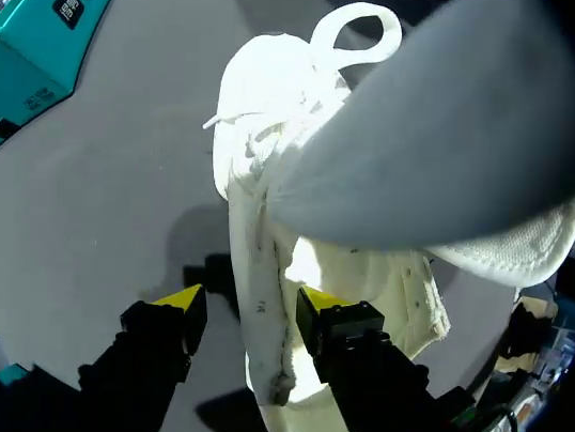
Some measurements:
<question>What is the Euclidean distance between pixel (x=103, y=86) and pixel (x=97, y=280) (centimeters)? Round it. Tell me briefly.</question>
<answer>My estimate is 20 centimeters.</answer>
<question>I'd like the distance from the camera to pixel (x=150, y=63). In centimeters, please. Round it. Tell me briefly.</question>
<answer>Somewhere near 16 centimeters.</answer>
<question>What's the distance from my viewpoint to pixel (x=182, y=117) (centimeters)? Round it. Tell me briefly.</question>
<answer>About 16 centimeters.</answer>
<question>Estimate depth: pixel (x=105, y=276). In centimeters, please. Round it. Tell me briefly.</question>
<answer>It's about 14 centimeters away.</answer>
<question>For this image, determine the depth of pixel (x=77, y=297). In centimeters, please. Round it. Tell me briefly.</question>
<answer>Pixel (x=77, y=297) sits about 14 centimeters away.</answer>
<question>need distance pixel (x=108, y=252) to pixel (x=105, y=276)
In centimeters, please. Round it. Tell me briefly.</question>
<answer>2 centimeters</answer>
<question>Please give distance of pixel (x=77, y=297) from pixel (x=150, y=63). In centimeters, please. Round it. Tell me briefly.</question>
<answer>That's roughly 25 centimeters.</answer>
